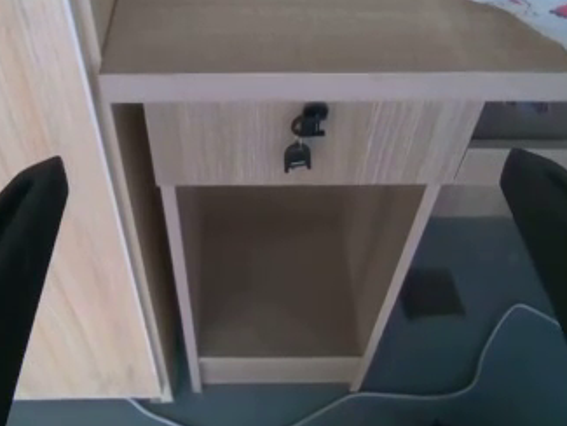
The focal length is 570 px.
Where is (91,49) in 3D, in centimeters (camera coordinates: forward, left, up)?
(43.8, 15.1, 12.8)

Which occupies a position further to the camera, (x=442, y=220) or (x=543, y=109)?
(x=442, y=220)

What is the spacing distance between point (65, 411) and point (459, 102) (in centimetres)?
82.3

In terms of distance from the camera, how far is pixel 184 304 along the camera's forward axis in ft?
2.530

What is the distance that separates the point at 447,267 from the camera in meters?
1.207

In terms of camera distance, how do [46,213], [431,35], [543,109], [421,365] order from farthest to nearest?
[421,365], [543,109], [431,35], [46,213]

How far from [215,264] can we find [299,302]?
16.2 centimetres

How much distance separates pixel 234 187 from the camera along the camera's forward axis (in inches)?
44.09

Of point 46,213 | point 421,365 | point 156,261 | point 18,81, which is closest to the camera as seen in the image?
point 46,213

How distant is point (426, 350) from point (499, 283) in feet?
0.731

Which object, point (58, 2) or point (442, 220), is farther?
point (442, 220)

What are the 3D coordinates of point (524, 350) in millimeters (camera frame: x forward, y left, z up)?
(1120, -444, -255)

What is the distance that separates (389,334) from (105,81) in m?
0.822

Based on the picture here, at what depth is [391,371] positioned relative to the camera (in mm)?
1072

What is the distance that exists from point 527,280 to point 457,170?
72.7cm

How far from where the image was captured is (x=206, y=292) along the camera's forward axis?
3.245 ft

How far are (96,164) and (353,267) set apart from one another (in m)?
0.584

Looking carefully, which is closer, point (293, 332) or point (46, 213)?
point (46, 213)

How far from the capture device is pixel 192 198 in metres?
0.726

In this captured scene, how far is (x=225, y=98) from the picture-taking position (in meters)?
0.465

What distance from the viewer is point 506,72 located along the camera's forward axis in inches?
18.81

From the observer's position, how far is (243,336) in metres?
0.950

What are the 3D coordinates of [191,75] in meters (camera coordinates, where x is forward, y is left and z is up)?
(0.449, 0.073, 0.108)
